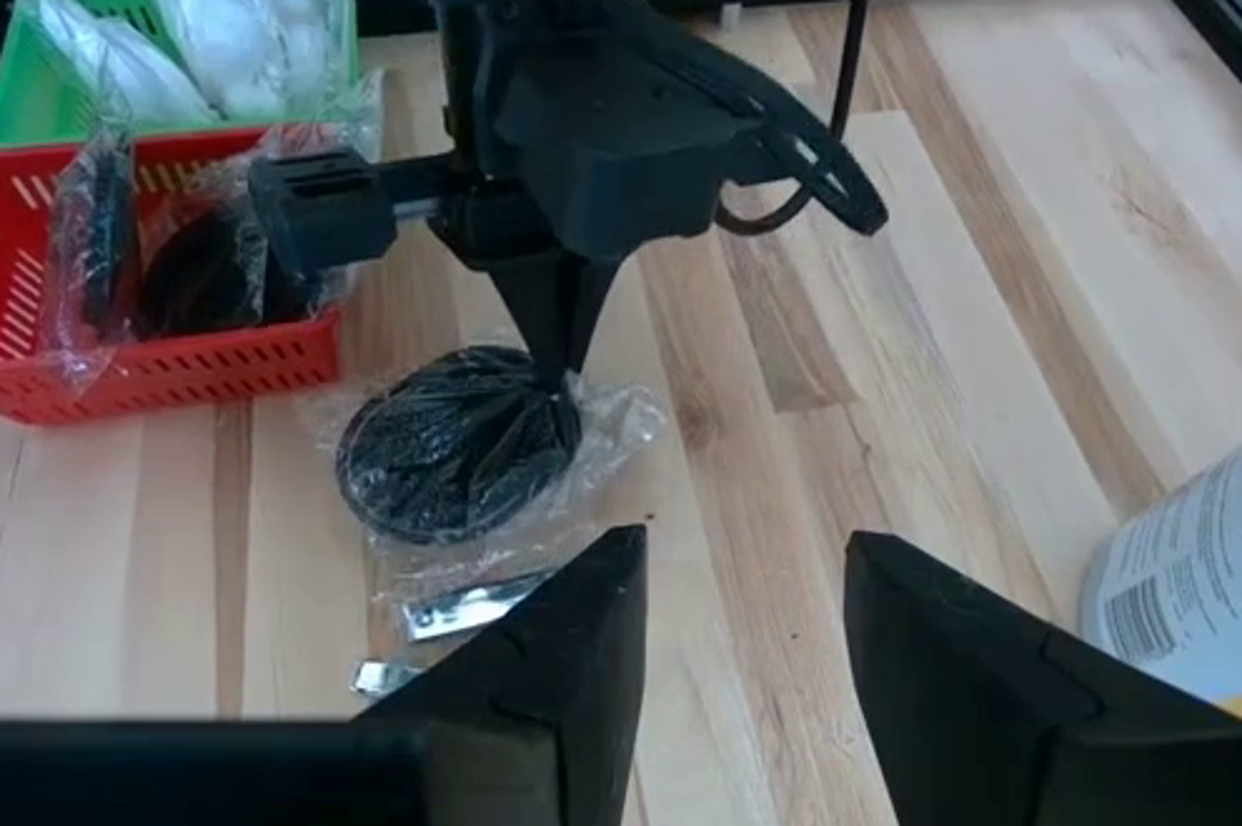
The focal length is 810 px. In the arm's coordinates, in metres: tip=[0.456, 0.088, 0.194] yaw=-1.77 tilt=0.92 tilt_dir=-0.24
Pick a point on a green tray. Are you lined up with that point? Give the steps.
Green tray: at (36, 111)
Spot straight below the gripper: (670, 782)
Offset right in the image ≈ -0.288 m
Offset up in the image ≈ 0.266 m
Image right, in the arm's axes = (cos(yaw), sin(yaw)) = (cos(-1.77), sin(-1.77)) = (-0.198, -0.980)
Image up, in the arm's axes = (-sin(yaw), cos(yaw)) = (0.980, -0.198)
Move = offset right · image right + offset up · image up = -0.288 · (-0.198, -0.980) + 0.266 · (0.980, -0.198) = (0.318, 0.230) m
Target = tip + move = (0.456, 0.088) + (0.318, 0.230) = (0.774, 0.318) m
Length of the move = √(0.318² + 0.230²) = 0.392 m
Lined up (within 0.02 m)? 0.392 ≥ 0.02, so no
